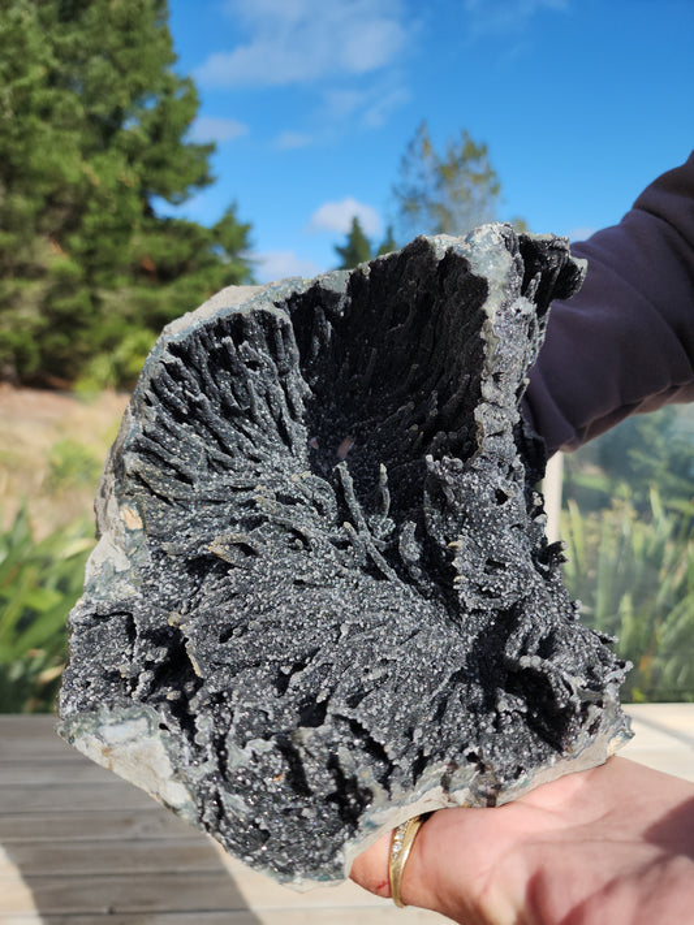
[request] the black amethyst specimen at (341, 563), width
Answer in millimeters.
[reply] Roughly 152 mm.
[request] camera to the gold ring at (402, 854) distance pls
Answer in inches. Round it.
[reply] I'd say 9 in.
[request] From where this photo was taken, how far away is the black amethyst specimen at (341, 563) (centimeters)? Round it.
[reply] Looks like 24 cm.
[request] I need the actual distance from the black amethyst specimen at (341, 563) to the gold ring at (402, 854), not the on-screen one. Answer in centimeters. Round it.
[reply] It's about 7 cm.
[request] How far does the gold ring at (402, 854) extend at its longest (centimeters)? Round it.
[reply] Somewhere around 2 cm.
